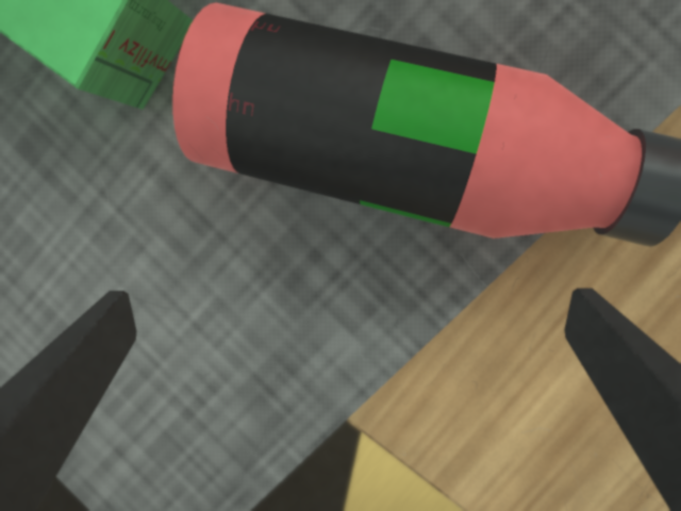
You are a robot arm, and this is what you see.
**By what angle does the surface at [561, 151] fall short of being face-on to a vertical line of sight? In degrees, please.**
22

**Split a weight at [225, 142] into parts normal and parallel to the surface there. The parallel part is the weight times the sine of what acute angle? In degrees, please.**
42

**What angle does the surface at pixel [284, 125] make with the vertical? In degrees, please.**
72

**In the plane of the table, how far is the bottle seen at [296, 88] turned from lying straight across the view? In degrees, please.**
14

